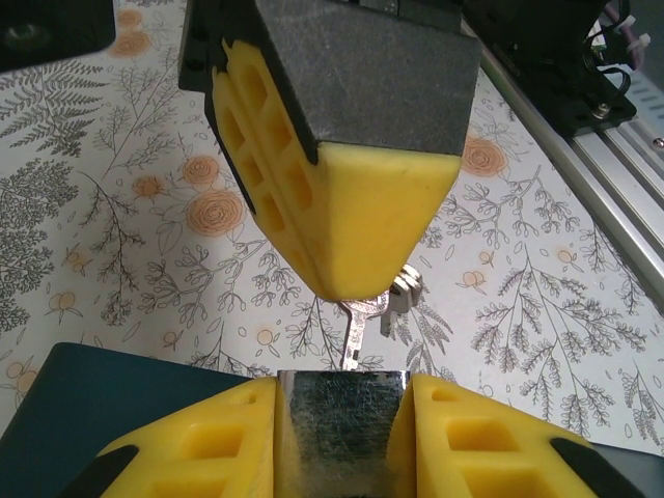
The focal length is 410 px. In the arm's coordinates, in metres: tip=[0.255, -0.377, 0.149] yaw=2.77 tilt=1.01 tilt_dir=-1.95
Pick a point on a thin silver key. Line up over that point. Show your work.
Thin silver key: at (363, 310)
Spot straight below the gripper: (343, 397)
Gap right in the picture ≈ 0.005 m
Gap up in the picture ≈ 0.019 m
Picture right, in the arm's axes = (cos(yaw), sin(yaw)) = (cos(2.77), sin(2.77)) = (-0.932, 0.363)
Picture up, in the arm's axes = (-sin(yaw), cos(yaw)) = (-0.363, -0.932)
Move = gap right × picture right + gap up × picture up = 0.005 × (-0.932, 0.363) + 0.019 × (-0.363, -0.932) = (-0.012, -0.016) m
Target = tip + move = (0.255, -0.377) + (-0.012, -0.016) = (0.243, -0.393) m
Length of the move = √((-0.012)² + (-0.016)²) = 0.02000 m
Already lined up (within 0.02 m)? 0.02000 ≥ 0.02, so no
